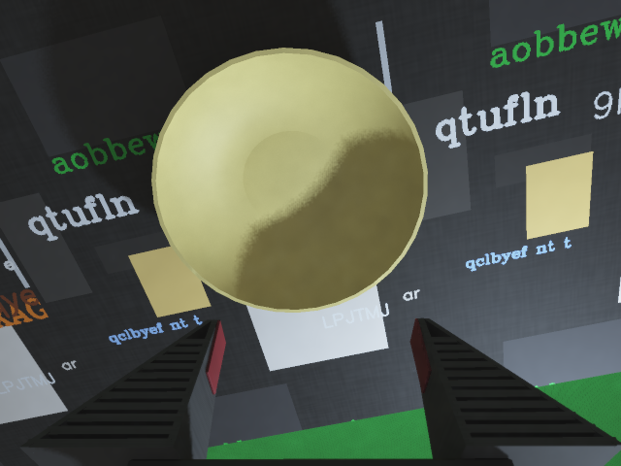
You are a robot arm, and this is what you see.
1. What is the distance between the camera and the point at (298,236)?
Depth: 33.9 centimetres.
2. I need the actual distance from the bowl at pixel (289,180) to the point at (267,224), not the on-screen one.
It's about 4.4 centimetres.
3. How far does the bowl at pixel (289,180) lie from the point of view of this shot?
Roughly 31.9 centimetres.
